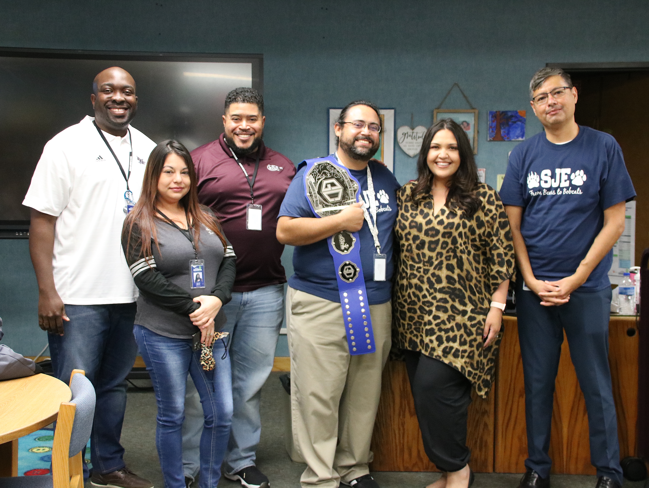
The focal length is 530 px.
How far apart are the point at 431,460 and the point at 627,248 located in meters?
1.69

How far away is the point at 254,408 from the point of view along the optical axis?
7.70 ft

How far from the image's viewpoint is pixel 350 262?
81.0 inches

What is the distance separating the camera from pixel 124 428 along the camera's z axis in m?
2.91

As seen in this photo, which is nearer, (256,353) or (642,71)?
(256,353)

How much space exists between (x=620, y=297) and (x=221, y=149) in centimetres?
196

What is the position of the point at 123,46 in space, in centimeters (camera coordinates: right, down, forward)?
(-143, -140, 379)

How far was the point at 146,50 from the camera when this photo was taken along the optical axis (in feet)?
12.5

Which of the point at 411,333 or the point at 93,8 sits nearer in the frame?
the point at 411,333

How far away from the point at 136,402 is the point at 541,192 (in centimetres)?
263

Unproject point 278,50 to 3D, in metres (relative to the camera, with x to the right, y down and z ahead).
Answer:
(-0.33, -1.39, 3.85)

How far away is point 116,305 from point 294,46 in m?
2.47

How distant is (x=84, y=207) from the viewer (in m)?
2.07

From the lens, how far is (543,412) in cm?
219

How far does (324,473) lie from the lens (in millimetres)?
2139

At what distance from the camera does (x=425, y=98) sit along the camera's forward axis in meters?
3.89

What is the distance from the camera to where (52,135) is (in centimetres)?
354

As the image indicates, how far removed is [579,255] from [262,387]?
1828 mm

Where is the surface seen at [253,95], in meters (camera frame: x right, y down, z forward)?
(-0.31, -0.64, 2.31)

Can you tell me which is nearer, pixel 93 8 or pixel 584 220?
pixel 584 220

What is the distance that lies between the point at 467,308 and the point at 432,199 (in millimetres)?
439
